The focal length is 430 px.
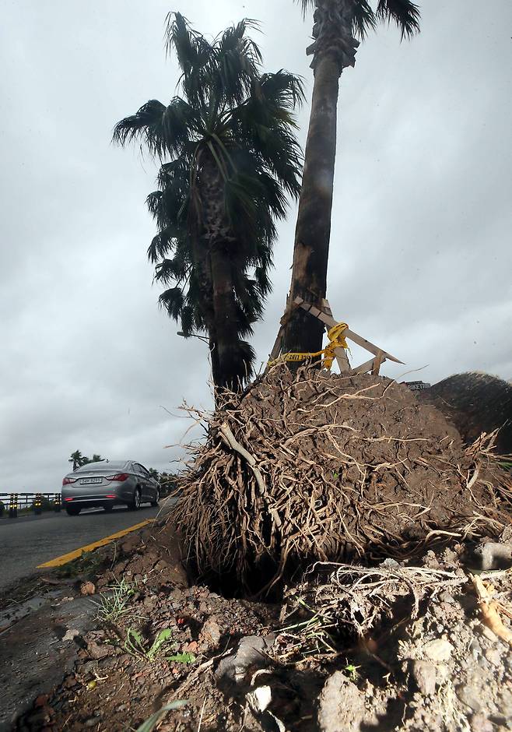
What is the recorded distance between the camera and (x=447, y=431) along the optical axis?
2.75m

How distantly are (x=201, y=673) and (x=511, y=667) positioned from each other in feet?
3.07

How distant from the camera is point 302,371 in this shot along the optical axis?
2.87 meters

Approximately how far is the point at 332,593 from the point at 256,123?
9878 millimetres

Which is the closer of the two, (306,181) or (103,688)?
(103,688)

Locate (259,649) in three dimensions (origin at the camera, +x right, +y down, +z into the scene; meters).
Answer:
(0.01, 0.94, 1.44)

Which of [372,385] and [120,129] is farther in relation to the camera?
[120,129]

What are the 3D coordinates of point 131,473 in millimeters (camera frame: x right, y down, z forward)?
(-3137, 2688, 10805)

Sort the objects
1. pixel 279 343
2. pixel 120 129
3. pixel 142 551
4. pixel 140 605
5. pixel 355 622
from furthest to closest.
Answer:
1. pixel 120 129
2. pixel 279 343
3. pixel 142 551
4. pixel 140 605
5. pixel 355 622

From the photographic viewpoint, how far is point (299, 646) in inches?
55.1

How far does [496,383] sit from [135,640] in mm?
3500

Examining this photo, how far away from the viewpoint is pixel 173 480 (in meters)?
2.91

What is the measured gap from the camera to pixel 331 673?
126 centimetres

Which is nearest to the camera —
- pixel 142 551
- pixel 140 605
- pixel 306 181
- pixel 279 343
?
pixel 140 605

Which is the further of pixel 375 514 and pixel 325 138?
pixel 325 138

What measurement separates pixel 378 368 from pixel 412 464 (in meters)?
0.92

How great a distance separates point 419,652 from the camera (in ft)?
3.80

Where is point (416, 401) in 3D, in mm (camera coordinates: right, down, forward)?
(1094, 241, 2928)

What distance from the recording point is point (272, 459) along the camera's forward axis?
8.08ft

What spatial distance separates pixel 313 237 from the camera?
514cm

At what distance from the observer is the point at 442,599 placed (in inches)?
52.6

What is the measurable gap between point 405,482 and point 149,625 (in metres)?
1.50

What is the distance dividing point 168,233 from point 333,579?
13.2 metres
